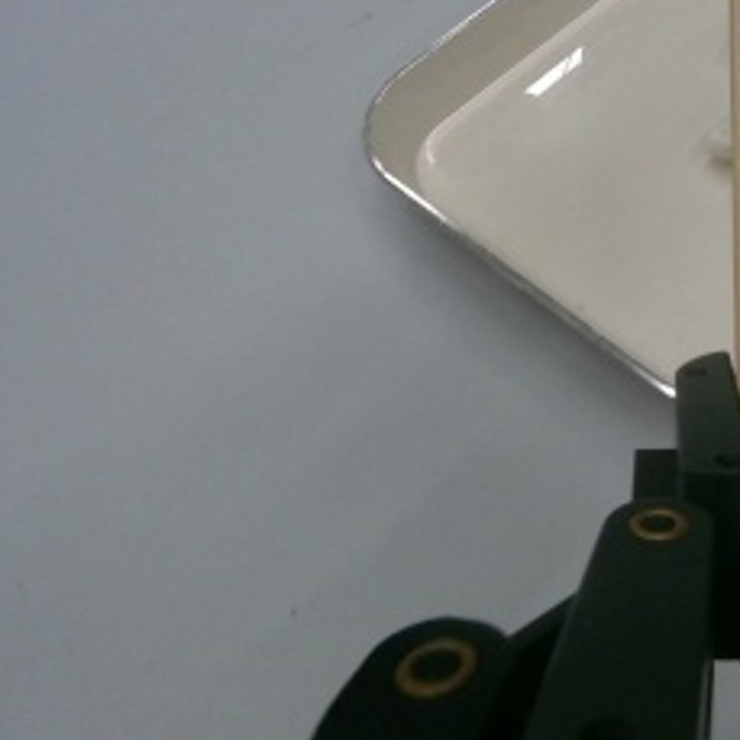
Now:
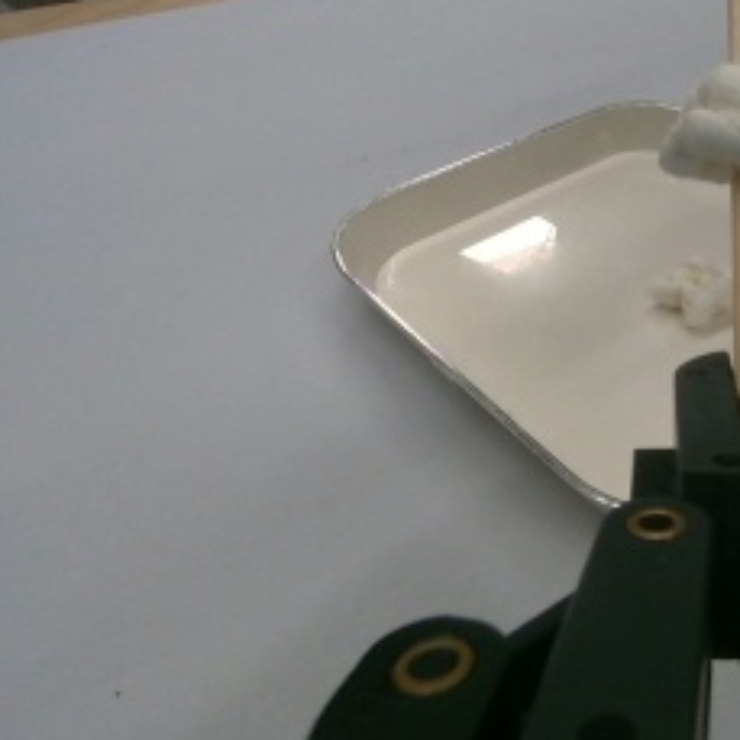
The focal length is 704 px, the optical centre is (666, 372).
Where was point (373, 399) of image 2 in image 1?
[439, 302]
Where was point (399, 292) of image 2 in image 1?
[442, 179]
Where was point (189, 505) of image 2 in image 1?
[296, 431]
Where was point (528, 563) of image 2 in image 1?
[615, 459]
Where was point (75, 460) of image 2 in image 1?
[186, 397]
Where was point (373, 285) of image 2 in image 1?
[413, 177]
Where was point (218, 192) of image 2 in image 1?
[234, 80]
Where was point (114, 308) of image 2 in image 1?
[173, 232]
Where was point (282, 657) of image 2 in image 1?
[411, 566]
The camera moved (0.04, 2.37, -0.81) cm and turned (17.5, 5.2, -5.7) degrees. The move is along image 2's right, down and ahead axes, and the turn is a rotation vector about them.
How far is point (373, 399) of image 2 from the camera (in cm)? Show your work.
Match in image 1: (439, 302)
Lens distortion: small
With the camera's turn undone = (439, 302) rotated by (-17.5, -5.2, 5.7) degrees = (360, 494)
Shift in y = 494 - 399 = 95 px
Pixels from centre = 494 - 372 = 122 px
Depth = (focal length · move down - pixels from centre · move ahead) / shift = (704 · 2.37 - 122 · (-0.81)) / 95 = (1668.48 - (-98.82)) / 95 = 1767.3 / 95 = 18.6 cm
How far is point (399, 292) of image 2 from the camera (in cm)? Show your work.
Match in image 1: (442, 179)
Lens distortion: small
With the camera's turn undone = (442, 179) rotated by (-17.5, -5.2, 5.7) degrees = (390, 372)
Shift in y = 372 - 292 = 80 px
Pixels from centre = 372 - 372 = 0 px
Depth = (focal length · move down - pixels from centre · move ahead) / shift = (704 · 2.37 - 0 · (-0.81)) / 80 = (1668.48 - 0) / 80 = 1668.48 / 80 = 20.9 cm
